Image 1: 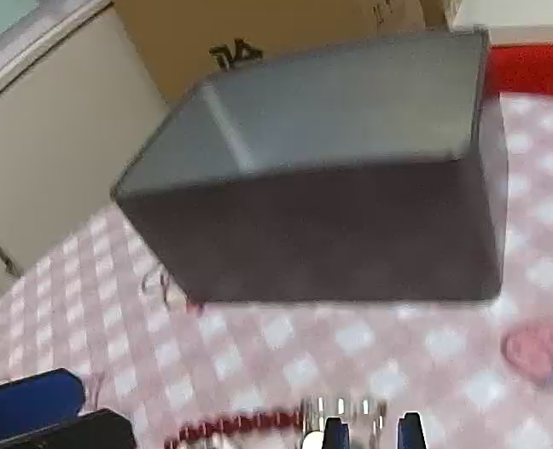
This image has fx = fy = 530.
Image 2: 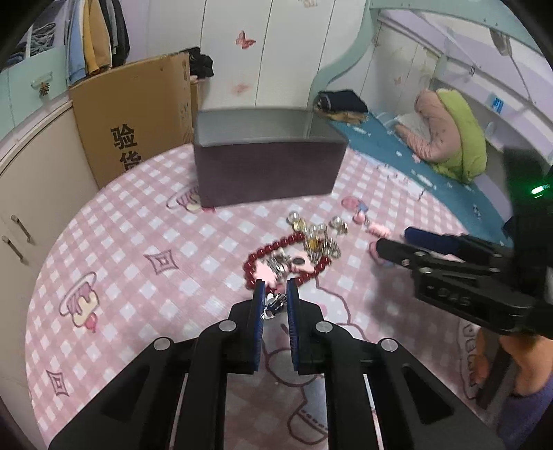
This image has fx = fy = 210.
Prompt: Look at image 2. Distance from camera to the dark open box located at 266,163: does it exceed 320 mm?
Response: Nope

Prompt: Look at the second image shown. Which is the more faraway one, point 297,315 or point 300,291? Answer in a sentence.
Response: My answer is point 300,291.

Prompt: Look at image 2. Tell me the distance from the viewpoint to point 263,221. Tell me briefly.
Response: Approximately 195 mm.

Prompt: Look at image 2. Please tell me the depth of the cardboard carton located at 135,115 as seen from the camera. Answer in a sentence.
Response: It's roughly 546 mm from the lens.

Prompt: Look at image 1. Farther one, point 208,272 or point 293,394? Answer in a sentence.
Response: Point 208,272 is more distant.

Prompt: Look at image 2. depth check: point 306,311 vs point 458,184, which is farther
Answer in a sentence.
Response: It would be point 458,184.

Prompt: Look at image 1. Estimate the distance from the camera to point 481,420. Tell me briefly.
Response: Looks like 147 mm.

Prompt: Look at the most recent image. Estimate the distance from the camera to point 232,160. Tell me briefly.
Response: Around 165 mm.

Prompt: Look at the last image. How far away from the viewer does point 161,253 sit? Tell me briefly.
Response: Around 159 mm.

